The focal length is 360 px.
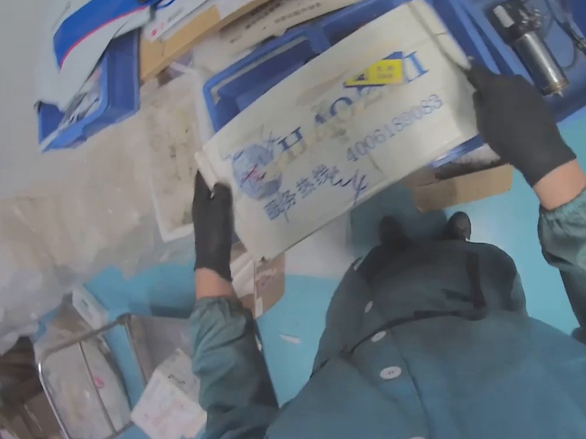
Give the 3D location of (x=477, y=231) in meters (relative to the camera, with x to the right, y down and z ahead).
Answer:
(0.687, 0.042, 1.218)

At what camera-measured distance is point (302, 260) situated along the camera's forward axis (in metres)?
1.502

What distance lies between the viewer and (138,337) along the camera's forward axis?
1.731 metres

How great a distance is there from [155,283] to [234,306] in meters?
1.555

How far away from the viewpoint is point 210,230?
0.479 metres

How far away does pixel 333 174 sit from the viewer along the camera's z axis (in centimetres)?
45.1

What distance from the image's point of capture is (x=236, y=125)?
48.6 centimetres

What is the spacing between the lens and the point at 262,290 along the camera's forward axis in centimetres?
138.9

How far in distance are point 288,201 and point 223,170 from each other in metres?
0.108

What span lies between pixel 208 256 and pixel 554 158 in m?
0.418

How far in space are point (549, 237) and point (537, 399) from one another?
161mm

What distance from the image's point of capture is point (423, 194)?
1.058 metres

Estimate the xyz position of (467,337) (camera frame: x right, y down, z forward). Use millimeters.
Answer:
(153, 108, 283)

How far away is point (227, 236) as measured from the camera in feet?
1.590

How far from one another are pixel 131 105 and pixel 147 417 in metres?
0.941

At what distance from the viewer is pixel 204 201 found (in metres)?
0.492

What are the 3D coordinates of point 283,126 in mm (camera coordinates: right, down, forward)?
(-16, -122, 464)
